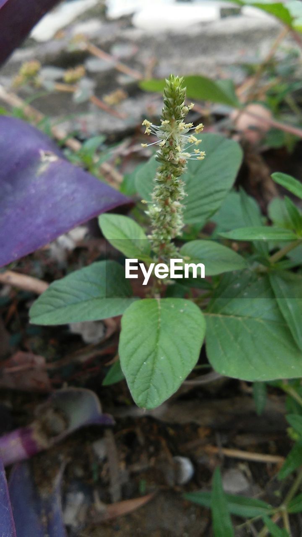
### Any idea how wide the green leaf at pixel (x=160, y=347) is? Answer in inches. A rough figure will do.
1

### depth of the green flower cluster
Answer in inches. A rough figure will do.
6

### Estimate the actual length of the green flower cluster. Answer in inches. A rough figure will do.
2

